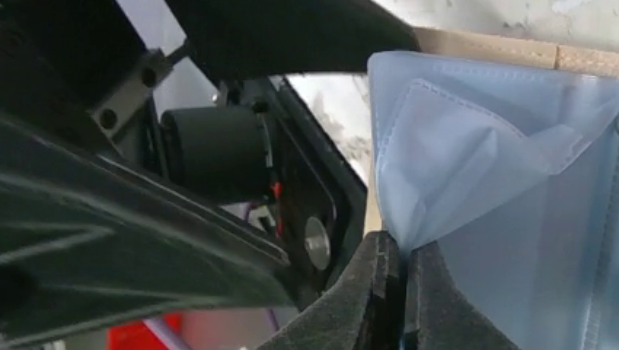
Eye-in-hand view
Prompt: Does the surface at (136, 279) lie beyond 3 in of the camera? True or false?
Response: True.

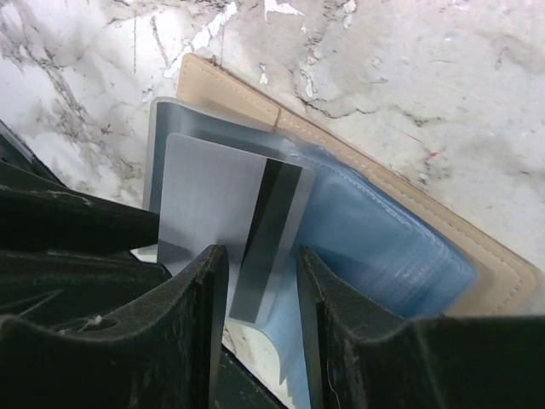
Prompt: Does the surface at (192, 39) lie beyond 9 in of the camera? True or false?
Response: False.

